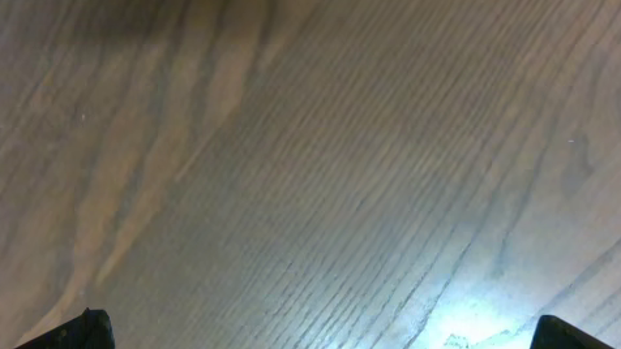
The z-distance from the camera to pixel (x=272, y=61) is 23.0 centimetres.
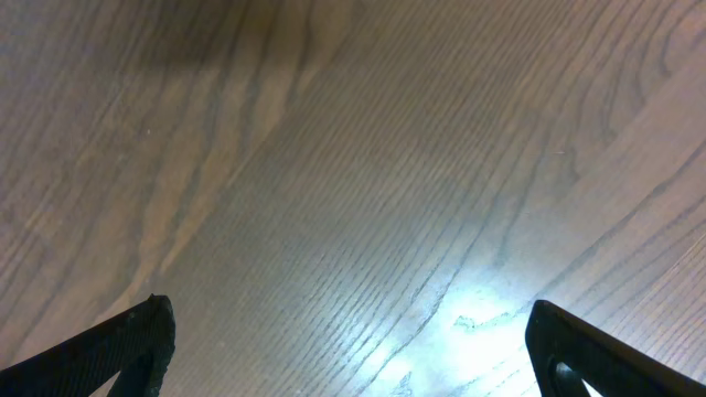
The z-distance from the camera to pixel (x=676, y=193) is 24.5 centimetres.
